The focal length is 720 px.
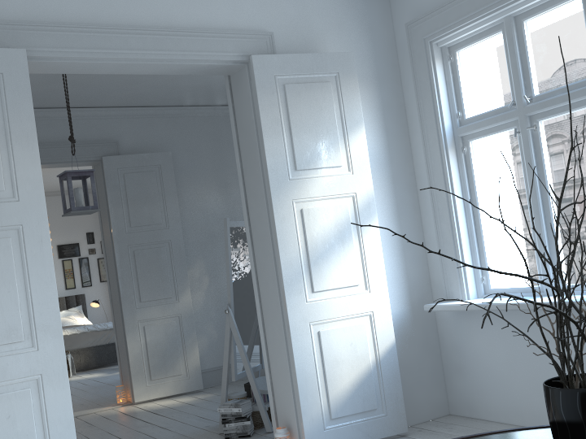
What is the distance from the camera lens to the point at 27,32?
3575mm

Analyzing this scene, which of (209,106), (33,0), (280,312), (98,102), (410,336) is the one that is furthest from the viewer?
(209,106)

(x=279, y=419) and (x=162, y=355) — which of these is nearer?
(x=279, y=419)

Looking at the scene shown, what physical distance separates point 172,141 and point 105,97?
0.97m

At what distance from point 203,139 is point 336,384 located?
386cm

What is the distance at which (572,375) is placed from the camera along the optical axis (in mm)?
1707

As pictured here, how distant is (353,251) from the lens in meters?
4.31

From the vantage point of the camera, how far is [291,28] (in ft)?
14.6

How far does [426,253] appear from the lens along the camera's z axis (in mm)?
4779

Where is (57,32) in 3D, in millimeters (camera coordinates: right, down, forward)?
(-1196, -948, 3651)

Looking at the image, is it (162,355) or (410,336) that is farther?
(162,355)

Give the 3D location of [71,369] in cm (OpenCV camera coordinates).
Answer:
(-291, 197, 932)

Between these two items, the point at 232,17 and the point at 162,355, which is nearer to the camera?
the point at 232,17

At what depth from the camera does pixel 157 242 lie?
6.86 metres

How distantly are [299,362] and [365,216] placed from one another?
96 cm

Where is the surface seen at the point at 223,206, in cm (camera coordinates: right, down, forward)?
(-72, -13, 742)

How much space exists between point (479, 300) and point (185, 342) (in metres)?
3.41

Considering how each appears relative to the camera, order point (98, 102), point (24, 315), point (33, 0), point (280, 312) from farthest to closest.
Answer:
1. point (98, 102)
2. point (280, 312)
3. point (33, 0)
4. point (24, 315)

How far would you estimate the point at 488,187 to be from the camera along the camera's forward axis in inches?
173

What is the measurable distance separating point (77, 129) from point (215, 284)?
2.02 metres

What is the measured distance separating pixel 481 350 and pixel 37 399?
2.60 metres

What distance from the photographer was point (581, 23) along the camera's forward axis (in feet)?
12.4

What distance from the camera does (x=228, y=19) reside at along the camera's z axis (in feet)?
13.8
